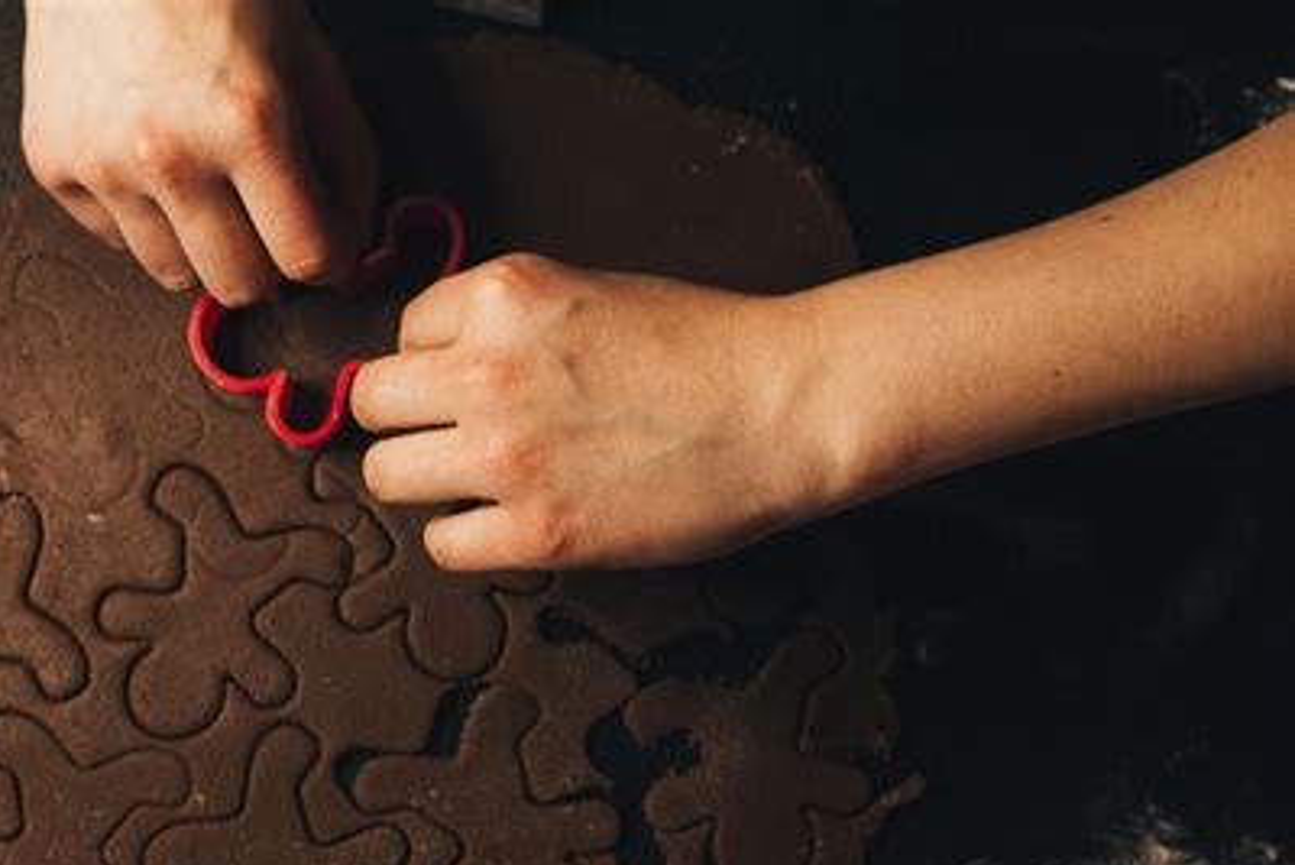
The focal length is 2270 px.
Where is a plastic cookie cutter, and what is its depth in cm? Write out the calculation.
Pixel: (360, 280)
Edges: (234, 393), (454, 208)
Size in pixels = sqrt((454 - 234)^2 + (393 - 208)^2) = 287 px
Actual size: about 7.5 cm
Depth = focal length * actual size / size in pixels = 2270 * 7.5 / 287 = 59.3 cm
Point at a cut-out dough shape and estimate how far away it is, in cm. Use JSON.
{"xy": [56, 850], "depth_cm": 59.6}
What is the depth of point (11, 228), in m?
0.604
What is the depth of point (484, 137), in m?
0.611
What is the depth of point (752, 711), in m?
0.609
